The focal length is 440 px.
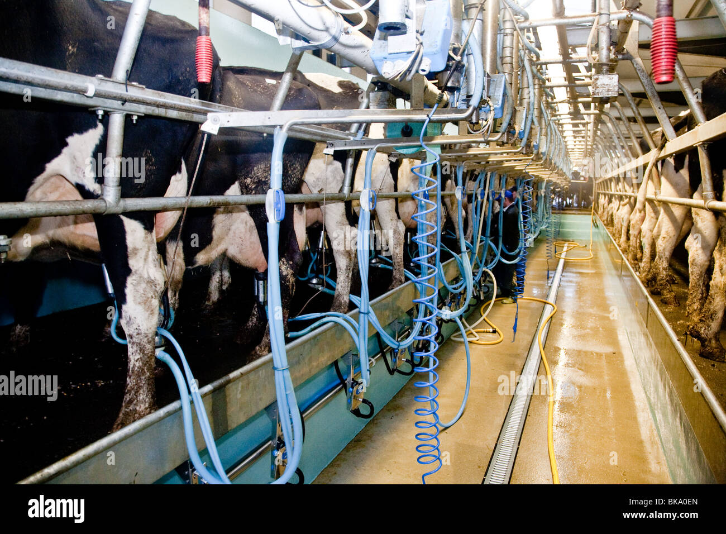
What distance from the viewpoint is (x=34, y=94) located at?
1151mm

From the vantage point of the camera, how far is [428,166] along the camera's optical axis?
254 cm

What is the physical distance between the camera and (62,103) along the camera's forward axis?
1.29 m

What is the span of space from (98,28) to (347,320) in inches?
66.0

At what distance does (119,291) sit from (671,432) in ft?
9.85

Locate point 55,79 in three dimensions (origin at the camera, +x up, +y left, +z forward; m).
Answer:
(0.48, 0.79, 1.15)

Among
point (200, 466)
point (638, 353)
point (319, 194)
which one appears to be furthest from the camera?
point (638, 353)

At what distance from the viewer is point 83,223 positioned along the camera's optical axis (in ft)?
6.80

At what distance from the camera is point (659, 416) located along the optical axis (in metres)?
2.93

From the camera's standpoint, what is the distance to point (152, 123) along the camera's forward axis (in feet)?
5.96

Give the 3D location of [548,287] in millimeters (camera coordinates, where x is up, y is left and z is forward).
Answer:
(-342, -3020, 7258)

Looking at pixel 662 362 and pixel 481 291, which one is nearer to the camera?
pixel 662 362

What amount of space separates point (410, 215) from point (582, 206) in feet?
60.3

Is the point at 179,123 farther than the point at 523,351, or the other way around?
the point at 523,351

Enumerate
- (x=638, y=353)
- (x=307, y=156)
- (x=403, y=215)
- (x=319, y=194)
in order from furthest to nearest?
(x=403, y=215) → (x=638, y=353) → (x=307, y=156) → (x=319, y=194)

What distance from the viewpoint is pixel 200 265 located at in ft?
9.93

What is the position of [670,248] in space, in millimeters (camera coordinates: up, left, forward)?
(190, -3128, 4520)

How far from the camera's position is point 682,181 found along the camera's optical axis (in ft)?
14.9

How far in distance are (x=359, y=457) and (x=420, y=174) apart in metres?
1.61

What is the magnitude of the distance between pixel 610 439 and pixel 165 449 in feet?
8.70

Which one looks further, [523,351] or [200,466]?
[523,351]

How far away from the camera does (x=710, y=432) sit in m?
1.89

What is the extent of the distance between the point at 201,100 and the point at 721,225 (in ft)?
11.4
